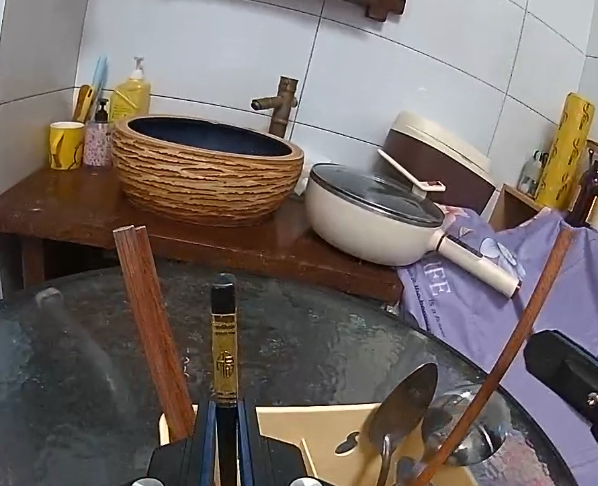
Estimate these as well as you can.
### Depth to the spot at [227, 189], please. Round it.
0.68 m

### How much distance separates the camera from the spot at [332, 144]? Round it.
1.10 m

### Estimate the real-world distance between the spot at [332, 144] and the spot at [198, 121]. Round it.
0.37 m

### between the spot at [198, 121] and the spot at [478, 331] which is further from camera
the spot at [198, 121]

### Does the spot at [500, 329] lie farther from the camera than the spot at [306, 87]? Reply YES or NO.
NO

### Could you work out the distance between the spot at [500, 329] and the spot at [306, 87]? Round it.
0.73 m

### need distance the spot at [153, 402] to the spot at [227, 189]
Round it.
0.41 m

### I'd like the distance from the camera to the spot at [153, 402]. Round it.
0.34 m

